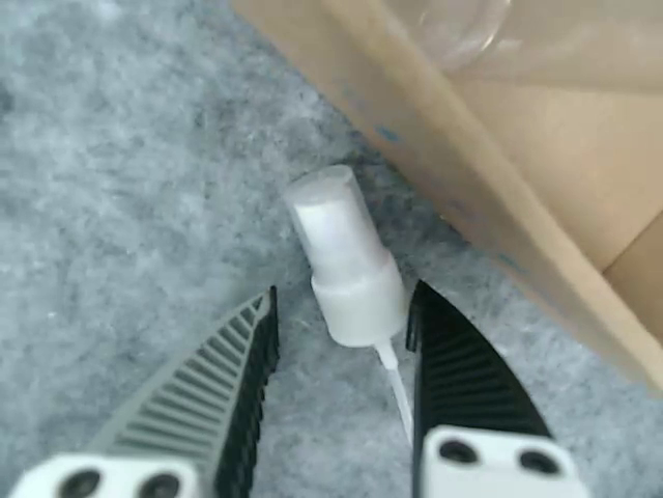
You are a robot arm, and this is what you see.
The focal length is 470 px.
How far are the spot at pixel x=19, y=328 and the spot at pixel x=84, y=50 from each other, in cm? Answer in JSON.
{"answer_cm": 7.5}

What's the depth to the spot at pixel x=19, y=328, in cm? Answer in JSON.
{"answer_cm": 12.7}

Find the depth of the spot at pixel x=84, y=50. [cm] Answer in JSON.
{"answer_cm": 10.9}

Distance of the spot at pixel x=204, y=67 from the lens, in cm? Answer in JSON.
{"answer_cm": 11.4}

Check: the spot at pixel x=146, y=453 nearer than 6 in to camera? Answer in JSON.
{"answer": true}

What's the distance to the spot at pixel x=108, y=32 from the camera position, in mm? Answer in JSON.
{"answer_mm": 108}

